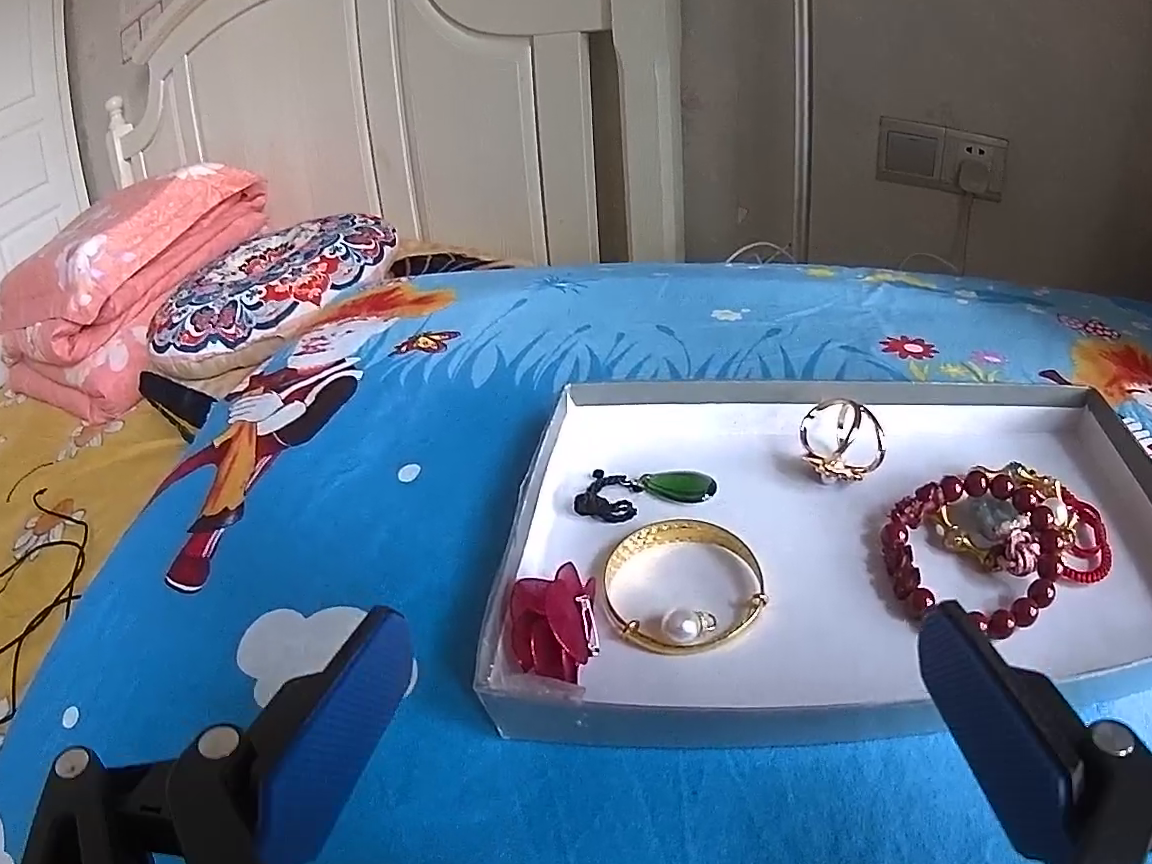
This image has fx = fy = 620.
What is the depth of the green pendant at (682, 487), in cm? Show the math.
Actual span ≈ 3.5 cm
Endpoints: (638, 487), (716, 487)
Span in pixels = 716 - 638 = 78 px
Distance = focal length × actual span / span in pixels = 620 × 3.5 / 78 = 27.8 cm
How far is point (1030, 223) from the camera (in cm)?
70.4
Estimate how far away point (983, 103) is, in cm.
63.7
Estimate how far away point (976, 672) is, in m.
0.08
